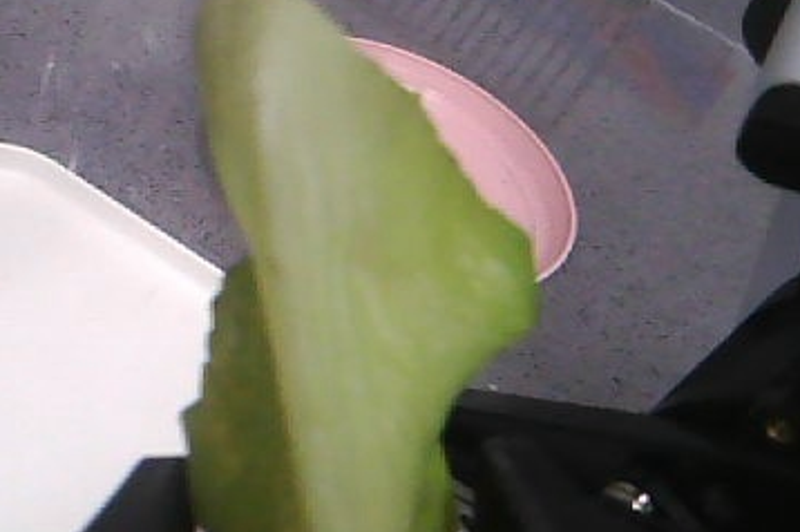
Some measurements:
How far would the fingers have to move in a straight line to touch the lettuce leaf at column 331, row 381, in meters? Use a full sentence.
The distance separating the lettuce leaf at column 331, row 381 from the fingertips is 0.025 m.

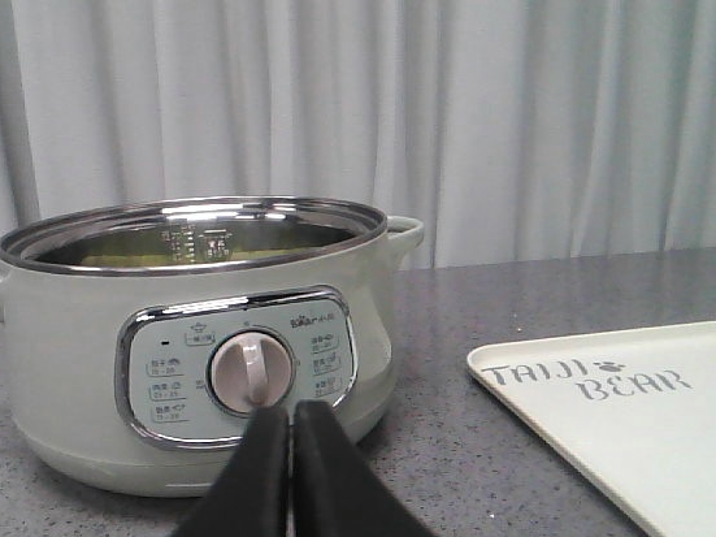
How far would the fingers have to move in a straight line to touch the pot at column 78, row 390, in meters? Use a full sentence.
The distance separating the pot at column 78, row 390 from the fingertips is 0.220 m.

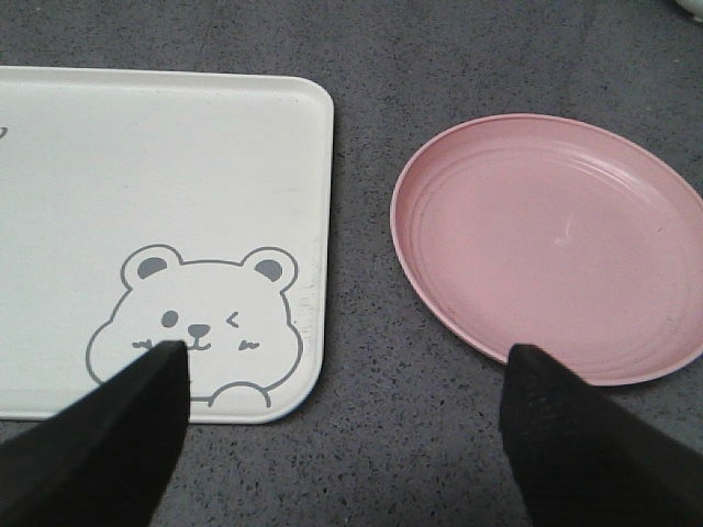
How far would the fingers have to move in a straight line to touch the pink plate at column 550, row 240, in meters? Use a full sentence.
The distance separating the pink plate at column 550, row 240 from the fingertips is 0.263 m.

